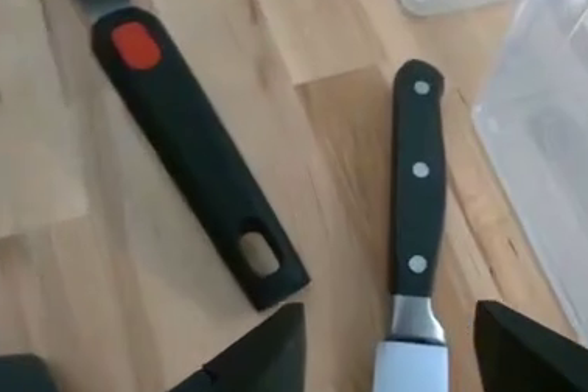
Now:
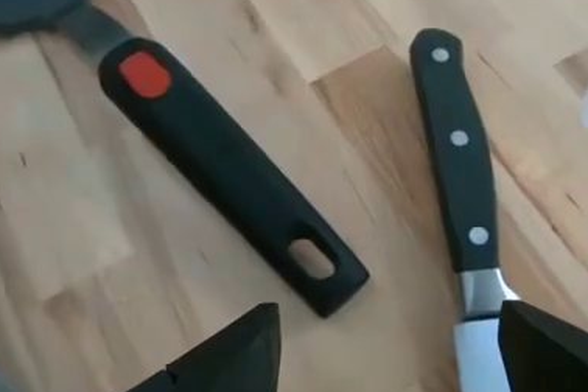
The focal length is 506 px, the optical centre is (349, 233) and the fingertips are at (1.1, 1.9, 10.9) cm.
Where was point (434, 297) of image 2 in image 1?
[365, 312]
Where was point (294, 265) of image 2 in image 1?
[241, 256]
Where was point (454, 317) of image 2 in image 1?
[380, 334]
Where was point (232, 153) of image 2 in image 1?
[204, 138]
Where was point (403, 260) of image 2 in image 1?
[344, 272]
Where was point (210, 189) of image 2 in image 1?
[177, 167]
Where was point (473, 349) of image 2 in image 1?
[390, 366]
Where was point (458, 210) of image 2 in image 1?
[404, 236]
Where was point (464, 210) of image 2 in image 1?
[410, 238]
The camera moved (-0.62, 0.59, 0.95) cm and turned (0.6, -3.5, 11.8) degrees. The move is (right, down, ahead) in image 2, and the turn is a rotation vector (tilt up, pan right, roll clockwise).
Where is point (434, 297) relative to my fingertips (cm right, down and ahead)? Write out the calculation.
Match in image 1: (365, 312)
Lens distortion: small
Without the rotation = (365, 312) rotated by (-0.6, 3.5, -11.8) degrees = (412, 310)
Parallax in x = 412 − 434 = -22 px
Pixels from centre = 412 − 349 = 63 px
Depth = (focal length × move right − pixels from centre × move ahead) ÷ parallax = (506 × (-0.62) − 63 × 0.95) ÷ (-22) = (-313.72 − 59.85) ÷ (-22) = -373.57 ÷ (-22) = 17.0 cm
Right of the camera = (x − centre x) × depth ÷ focal length = (434 − 349) × 17.0 ÷ 506 = 2.9 cm
Down from the camera = (y − centre y) × depth ÷ focal length = (297 − 233) × 17.0 ÷ 506 = 2.2 cm
Offset = (right, down, depth) − fingertips = (2.9, 2.2, 17.0) − (1.1, 1.9, 10.9) = (1.8, 0.3, 6.1) cm
Would the fingertips close on that exact spot? no
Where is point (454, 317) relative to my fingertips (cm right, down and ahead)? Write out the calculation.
Match in image 1: (380, 334)
Lens distortion: small
Without the rotation = (380, 334) rotated by (-0.6, 3.5, -11.8) degrees = (432, 328)
Parallax in x = 432 − 454 = -22 px
Pixels from centre = 432 − 349 = 83 px
Depth = (focal length × move right − pixels from centre × move ahead) ÷ parallax = (506 × (-0.62) − 83 × 0.95) ÷ (-22) = (-313.72 − 78.85) ÷ (-22) = -392.57 ÷ (-22) = 17.8 cm
Right of the camera = (x − centre x) × depth ÷ focal length = (454 − 349) × 17.8 ÷ 506 = 3.7 cm
Down from the camera = (y − centre y) × depth ÷ focal length = (317 − 233) × 17.8 ÷ 506 = 3.0 cm
Offset = (right, down, depth) − fingertips = (3.7, 3.0, 17.8) − (1.1, 1.9, 10.9) = (2.6, 1.1, 6.9) cm
Would the fingertips close on that exact spot? no
